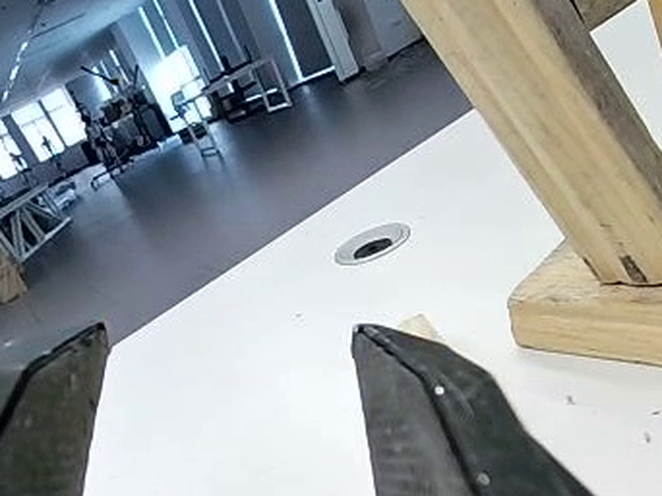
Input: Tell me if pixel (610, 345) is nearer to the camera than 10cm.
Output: No
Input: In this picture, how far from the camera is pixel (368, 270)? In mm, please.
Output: About 423mm
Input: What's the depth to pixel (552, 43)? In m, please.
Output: About 0.203m
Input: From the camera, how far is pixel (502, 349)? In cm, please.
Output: About 28.2cm
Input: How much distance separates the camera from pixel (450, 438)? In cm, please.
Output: About 6.4cm
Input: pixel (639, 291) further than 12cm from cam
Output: Yes
